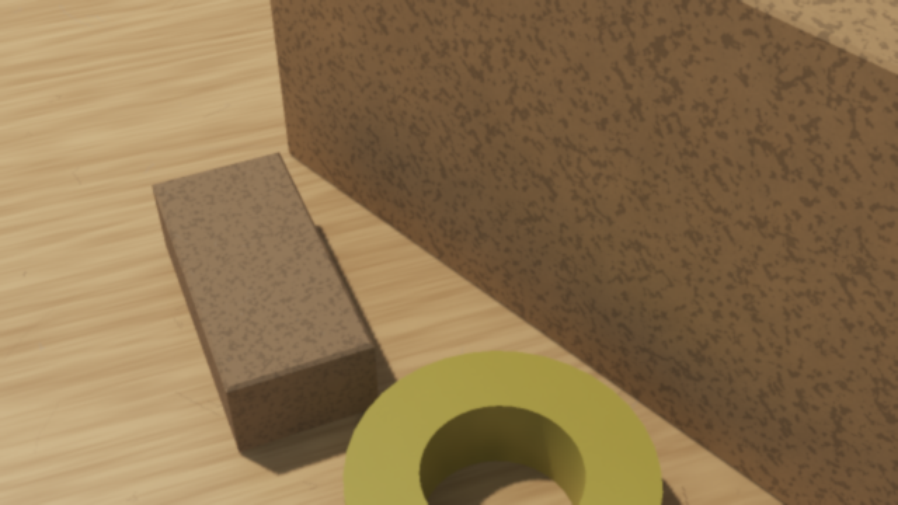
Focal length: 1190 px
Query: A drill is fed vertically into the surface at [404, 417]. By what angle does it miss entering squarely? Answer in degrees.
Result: 0
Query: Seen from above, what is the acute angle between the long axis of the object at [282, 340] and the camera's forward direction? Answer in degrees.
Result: 22
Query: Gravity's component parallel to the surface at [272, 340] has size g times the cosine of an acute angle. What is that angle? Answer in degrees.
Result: 90
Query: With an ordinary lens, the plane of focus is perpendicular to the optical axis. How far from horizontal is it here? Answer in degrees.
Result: 45
